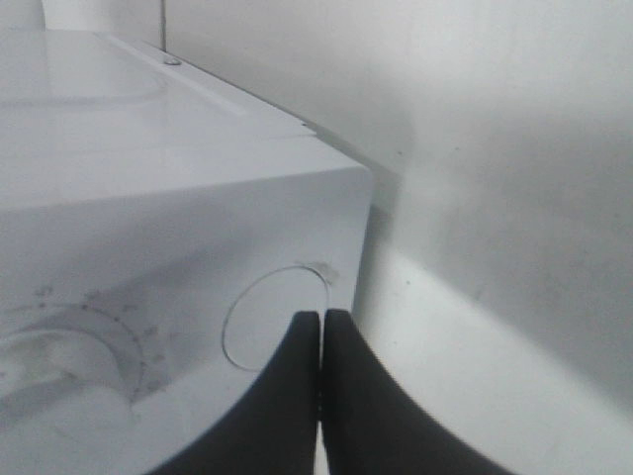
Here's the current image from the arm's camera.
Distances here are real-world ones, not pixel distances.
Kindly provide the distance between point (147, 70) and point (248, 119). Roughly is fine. 9 cm
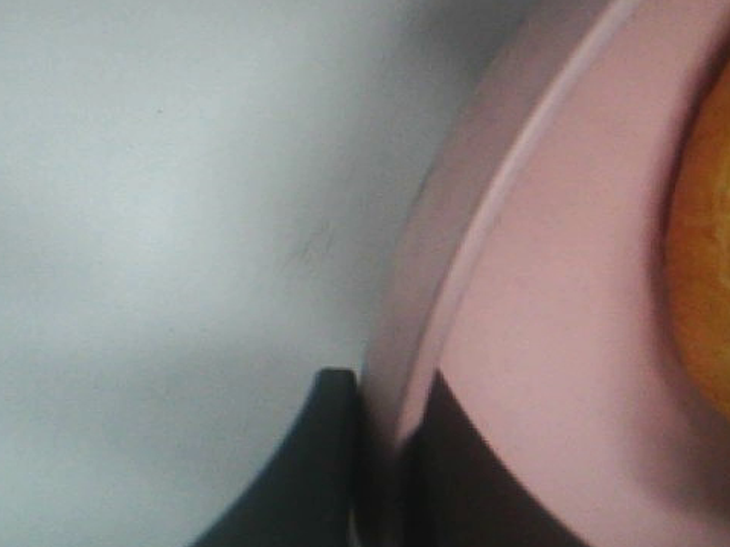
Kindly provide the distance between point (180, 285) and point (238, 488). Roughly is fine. 6 cm
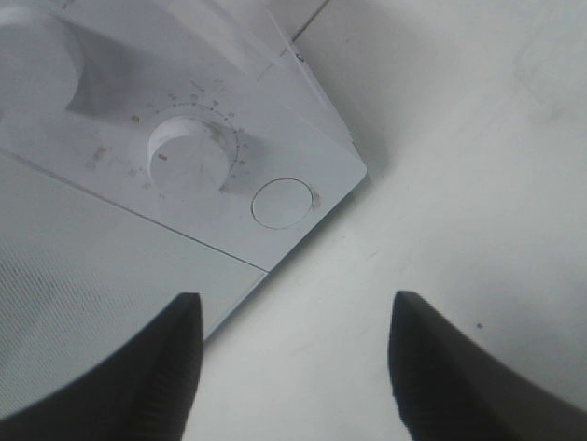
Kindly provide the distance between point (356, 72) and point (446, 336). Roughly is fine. 29 cm
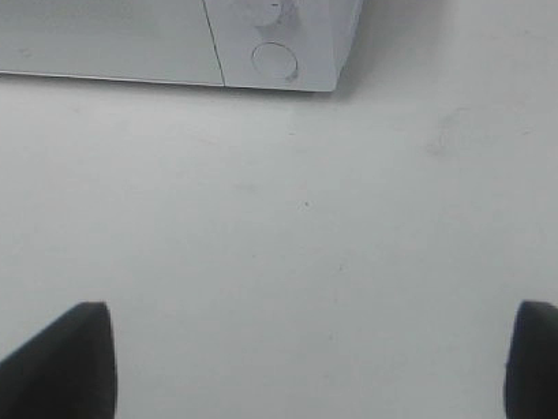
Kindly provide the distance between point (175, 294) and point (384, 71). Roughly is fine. 25 cm
